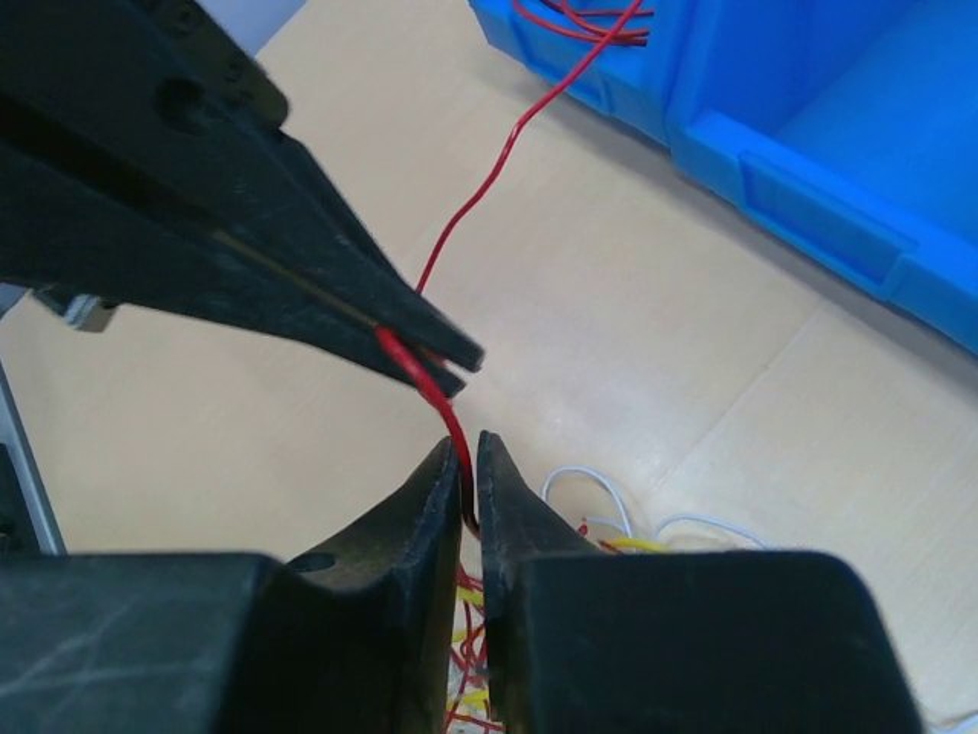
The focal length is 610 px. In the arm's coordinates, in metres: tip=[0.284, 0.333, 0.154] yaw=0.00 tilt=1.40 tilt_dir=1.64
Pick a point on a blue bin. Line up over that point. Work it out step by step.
Blue bin: at (822, 113)
Spot straight below the gripper: (592, 552)
Offset right in the picture ≈ 0.133 m
Offset up in the picture ≈ 0.188 m
Picture right, in the arm's axes = (cos(yaw), sin(yaw)) = (cos(0.00), sin(0.00)) = (1.000, 0.000)
Picture up, in the arm's axes = (-sin(yaw), cos(yaw)) = (0.000, 1.000)
Move = offset right × picture right + offset up × picture up = 0.133 × (1.000, 0.000) + 0.188 × (0.000, 1.000) = (0.133, 0.188) m
Goal = tip + move = (0.284, 0.333) + (0.133, 0.188) = (0.417, 0.521) m
Distance to move = √(0.133² + 0.188²) = 0.230 m
Lined up before moving (within 0.02 m)? 0.230 ≥ 0.02, so no
